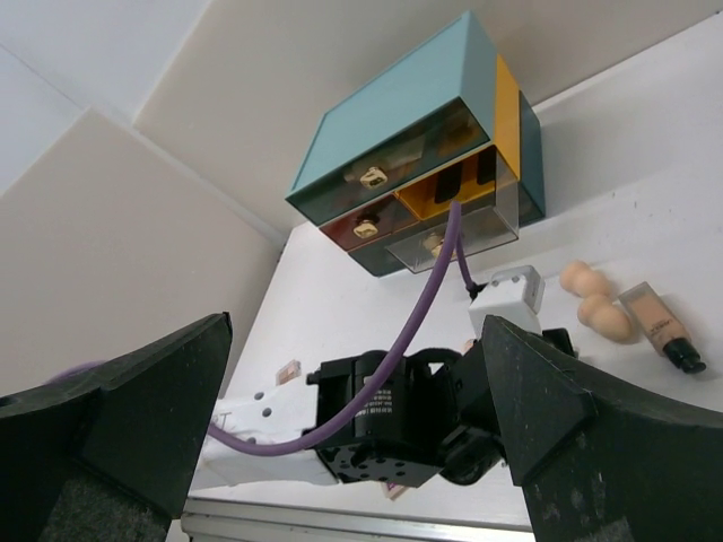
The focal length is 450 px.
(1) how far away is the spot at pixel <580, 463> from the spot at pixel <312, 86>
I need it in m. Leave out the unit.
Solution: 0.91
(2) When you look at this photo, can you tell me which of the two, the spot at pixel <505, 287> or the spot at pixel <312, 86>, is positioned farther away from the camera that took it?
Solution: spot at pixel <312, 86>
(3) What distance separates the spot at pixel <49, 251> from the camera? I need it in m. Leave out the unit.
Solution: 0.84
